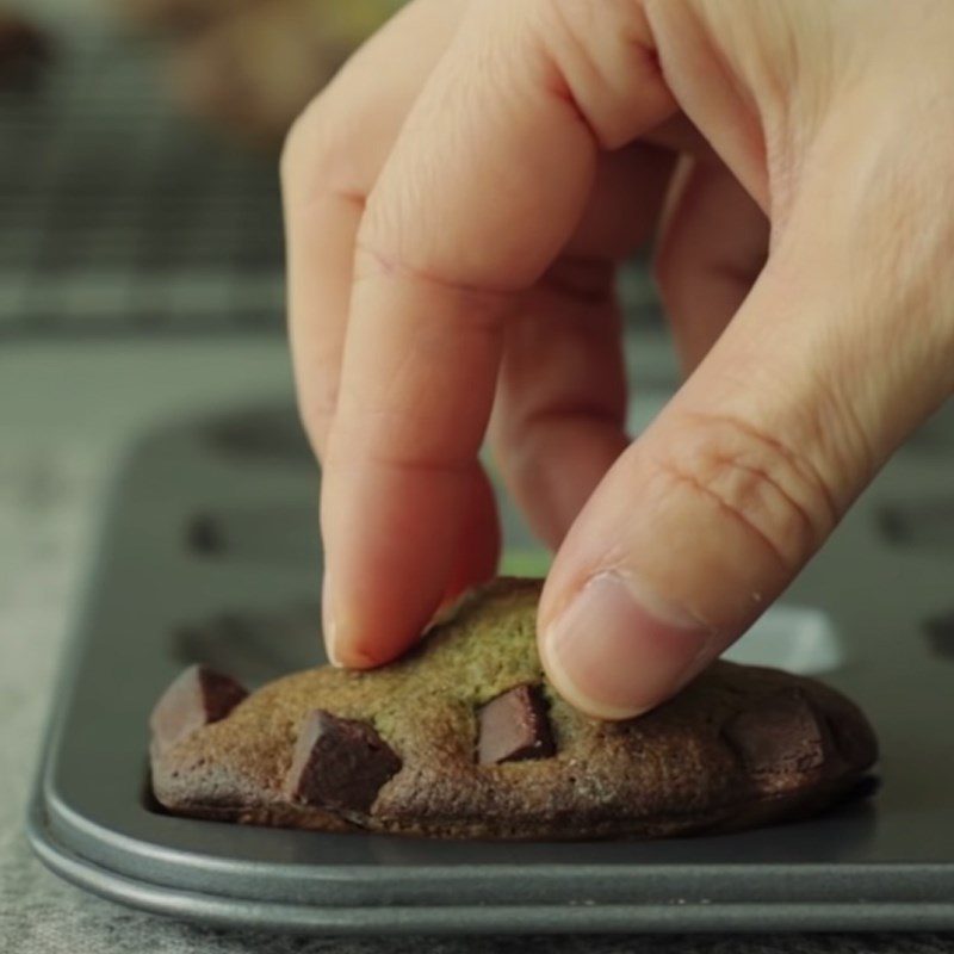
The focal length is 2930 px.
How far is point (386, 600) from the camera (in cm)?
34.7
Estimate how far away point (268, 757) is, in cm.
32.1
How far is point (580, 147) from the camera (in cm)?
35.1
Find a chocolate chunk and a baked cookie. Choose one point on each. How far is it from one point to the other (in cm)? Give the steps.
Chocolate chunk: at (339, 763), depth ~ 31.1 cm
Baked cookie: at (503, 747), depth ~ 31.5 cm
Gap in the image plane ~ 1.8 cm
Depth gap = 31.5 - 31.1 = 0.4 cm
Total distance = sqrt(gap in the image plane**2 + depth gap**2) = sqrt(1.8**2 + 0.4**2) = 1.8 cm
